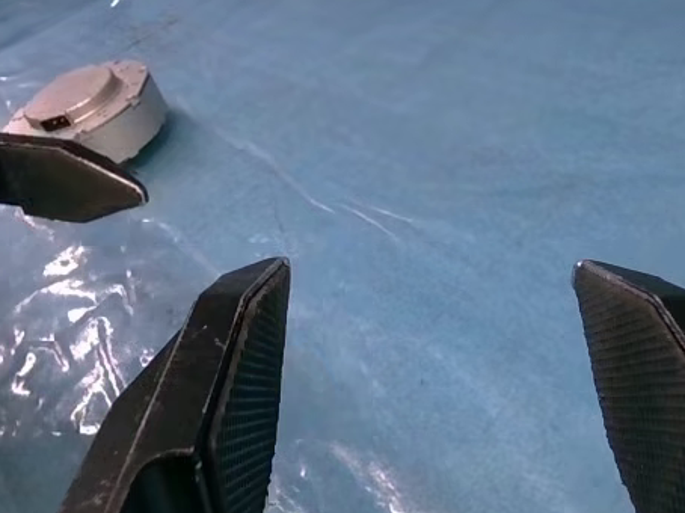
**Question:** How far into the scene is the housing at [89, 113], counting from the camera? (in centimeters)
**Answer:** 33.3 cm

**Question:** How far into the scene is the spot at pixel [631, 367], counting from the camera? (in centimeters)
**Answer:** 8.2 cm

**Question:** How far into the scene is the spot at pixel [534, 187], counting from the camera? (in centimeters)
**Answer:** 25.0 cm

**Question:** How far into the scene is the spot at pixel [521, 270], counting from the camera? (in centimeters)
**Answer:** 22.3 cm

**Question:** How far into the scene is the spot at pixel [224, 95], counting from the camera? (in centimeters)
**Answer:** 39.1 cm

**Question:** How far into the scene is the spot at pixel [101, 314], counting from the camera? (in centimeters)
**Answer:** 27.3 cm

